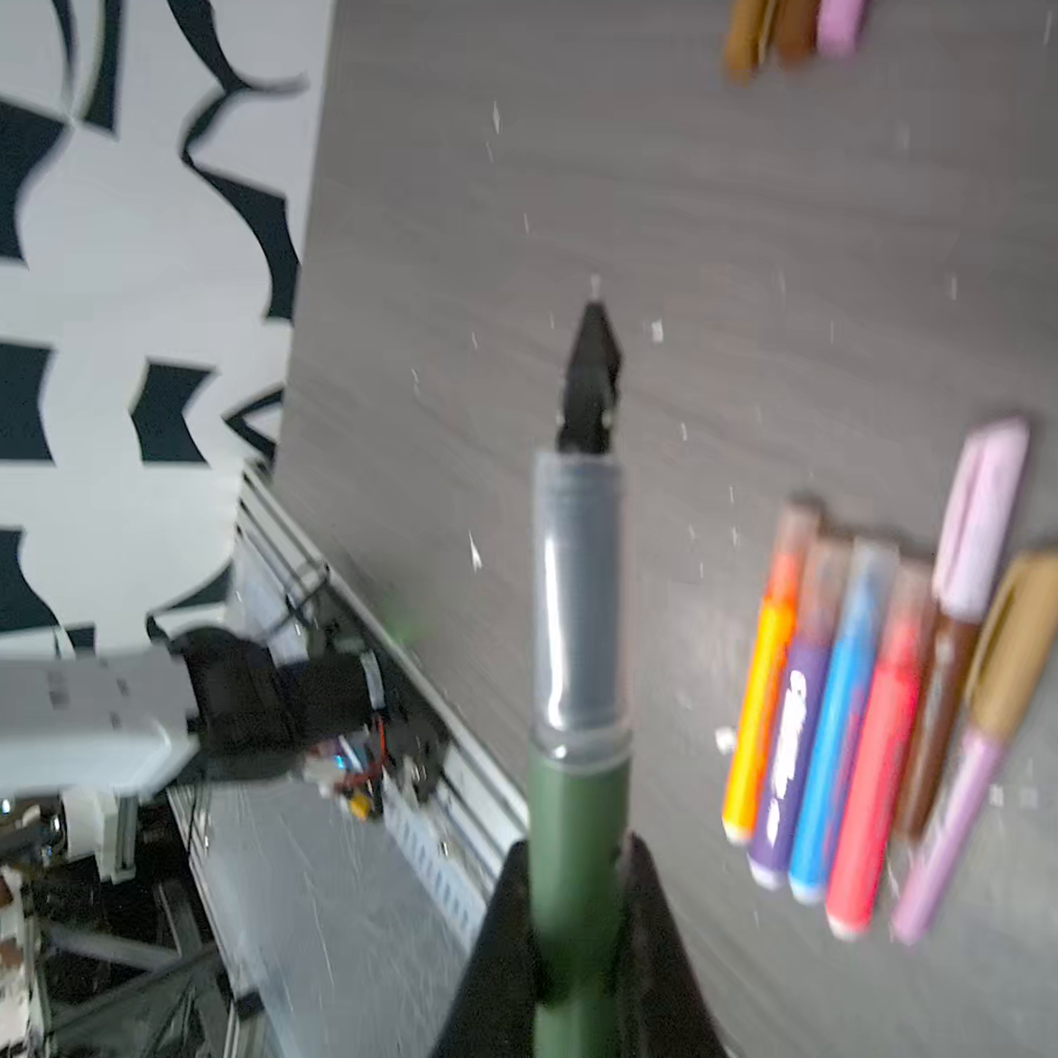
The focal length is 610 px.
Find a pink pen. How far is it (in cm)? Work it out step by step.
Pixel: (1019, 635)
Edge pixels: (898, 940), (1052, 549)
Span in pixels = √((1052 − 898)² + (940 − 549)²) = 420 px
Real span ≈ 13.9 cm
Distance = focal length × real span ÷ span in pixels = 610 × 13.9 ÷ 420 = 20.2 cm
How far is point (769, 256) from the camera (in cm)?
24.9
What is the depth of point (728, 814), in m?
0.257
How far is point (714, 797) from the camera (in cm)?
27.7
